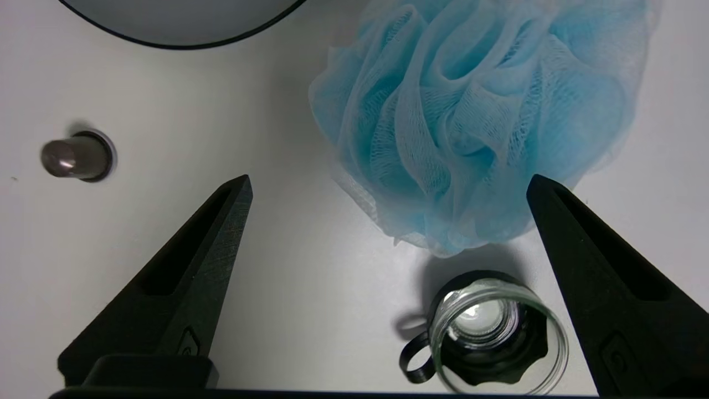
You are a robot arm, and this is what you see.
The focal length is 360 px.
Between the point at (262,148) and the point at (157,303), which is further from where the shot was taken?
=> the point at (262,148)
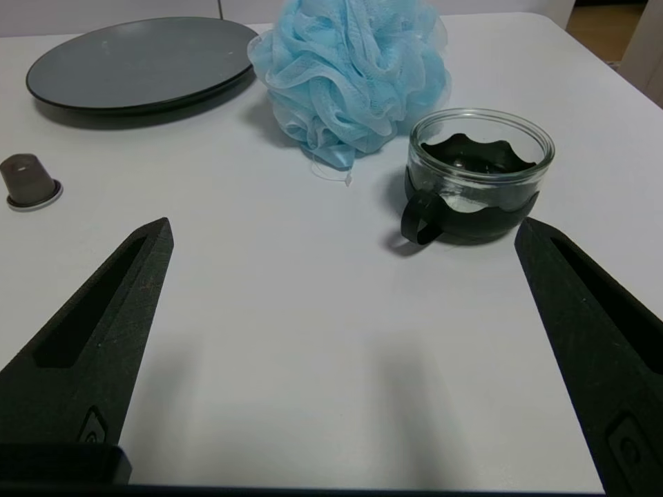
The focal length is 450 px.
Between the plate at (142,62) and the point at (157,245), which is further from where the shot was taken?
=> the plate at (142,62)
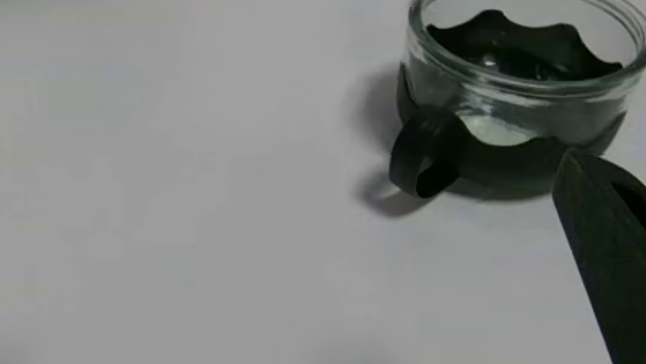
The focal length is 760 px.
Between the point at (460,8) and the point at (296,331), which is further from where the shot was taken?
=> the point at (460,8)
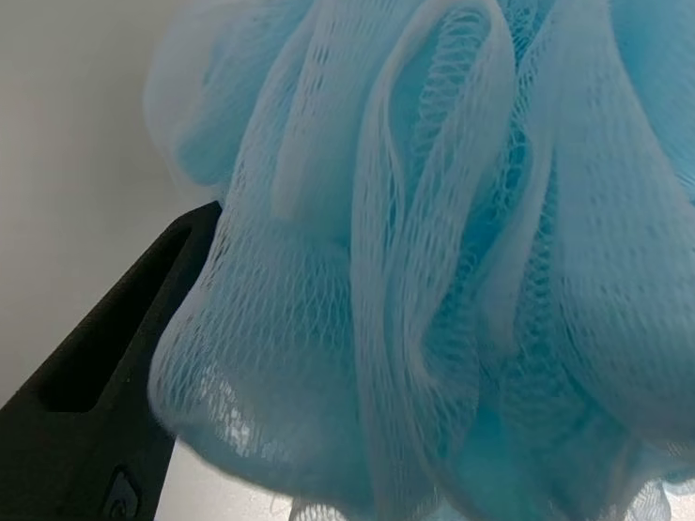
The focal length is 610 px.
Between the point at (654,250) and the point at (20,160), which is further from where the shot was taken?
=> the point at (20,160)
